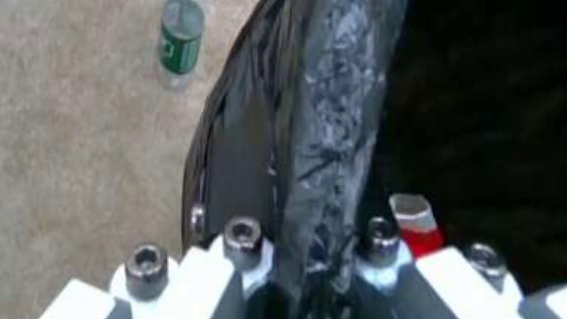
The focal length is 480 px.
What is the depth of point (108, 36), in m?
0.691
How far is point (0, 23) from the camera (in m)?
0.652
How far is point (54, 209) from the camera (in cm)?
56.1
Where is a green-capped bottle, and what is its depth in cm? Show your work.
Pixel: (184, 9)
Endpoints: (164, 5), (205, 12)
Size in pixels = sqrt((205 - 164)^2 + (12 - 5)^2) = 42 px
True size: about 5.3 cm
Distance from the camera = focal length * true size / size in pixels = 480 * 5.3 / 42 = 60.6 cm
